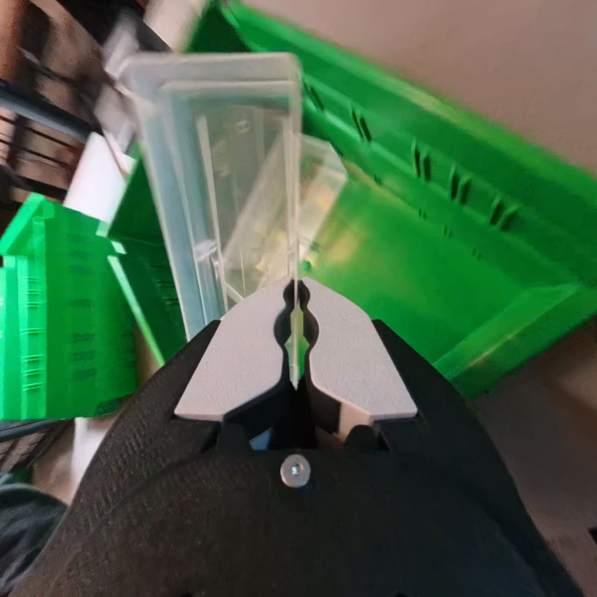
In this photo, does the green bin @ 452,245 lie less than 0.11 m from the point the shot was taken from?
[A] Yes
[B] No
B
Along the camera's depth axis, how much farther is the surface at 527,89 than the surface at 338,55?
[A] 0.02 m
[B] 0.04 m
B
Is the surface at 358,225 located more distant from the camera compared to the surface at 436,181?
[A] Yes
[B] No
A
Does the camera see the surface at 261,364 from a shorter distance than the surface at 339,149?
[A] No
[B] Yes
B
